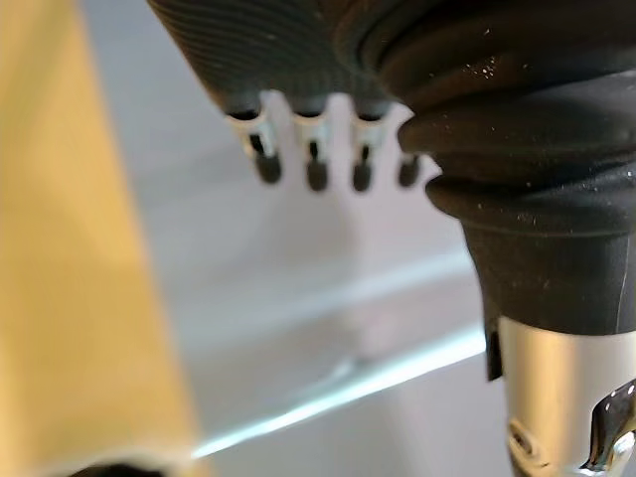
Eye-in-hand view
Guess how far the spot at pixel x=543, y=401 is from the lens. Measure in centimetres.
6.3 centimetres
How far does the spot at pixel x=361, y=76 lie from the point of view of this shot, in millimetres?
76 millimetres
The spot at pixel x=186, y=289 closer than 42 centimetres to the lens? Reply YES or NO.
NO
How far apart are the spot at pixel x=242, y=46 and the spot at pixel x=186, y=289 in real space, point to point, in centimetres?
68.3 centimetres
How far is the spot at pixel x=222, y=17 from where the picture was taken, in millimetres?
66 millimetres
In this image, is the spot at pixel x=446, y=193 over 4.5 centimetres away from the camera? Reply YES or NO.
YES
